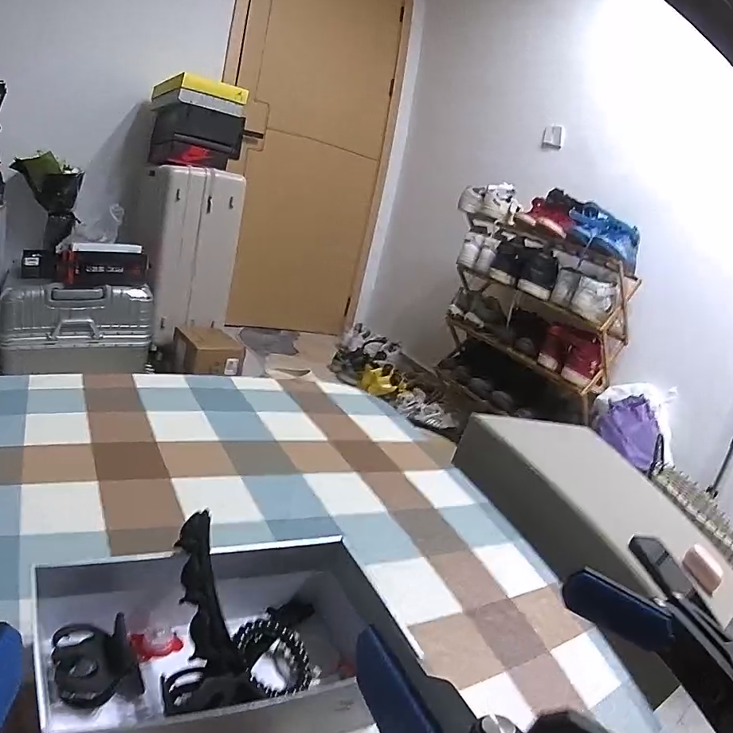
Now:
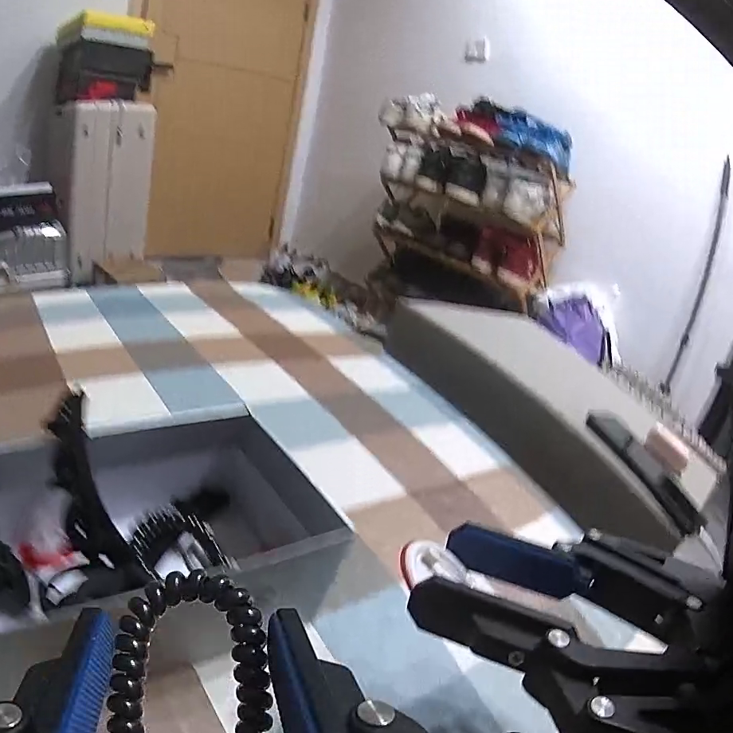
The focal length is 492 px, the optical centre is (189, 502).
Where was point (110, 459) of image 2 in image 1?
[224, 573]
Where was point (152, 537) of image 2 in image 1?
[250, 642]
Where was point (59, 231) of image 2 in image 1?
[146, 293]
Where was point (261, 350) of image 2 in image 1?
[345, 460]
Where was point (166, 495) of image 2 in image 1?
[263, 604]
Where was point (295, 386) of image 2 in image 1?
[375, 499]
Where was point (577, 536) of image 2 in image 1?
[608, 655]
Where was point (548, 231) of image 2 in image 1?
[613, 329]
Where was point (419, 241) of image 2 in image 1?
[489, 333]
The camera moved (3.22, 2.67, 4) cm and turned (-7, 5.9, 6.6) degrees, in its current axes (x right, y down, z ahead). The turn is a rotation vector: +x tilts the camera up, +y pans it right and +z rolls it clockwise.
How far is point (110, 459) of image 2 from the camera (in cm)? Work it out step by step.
Match in image 1: (224, 573)
Lens distortion: small
With the camera's turn undone = (224, 573) rotated by (7, -5.9, -6.6) degrees = (178, 511)
Parallax in x = 178 - 110 = 68 px
Pixels from centre = 178 - 189 = -11 px
Depth = (focal length * move right - pixels from centre * move ahead) / parallax = (492 * 3.22 - (-11) * 4) / 68 = (1584.24 - (-44)) / 68 = 1628.24 / 68 = 23.9 cm
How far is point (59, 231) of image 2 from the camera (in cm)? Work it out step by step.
Match in image 1: (146, 293)
Lens distortion: too large to triangulate
Depth ~ 124.8 cm
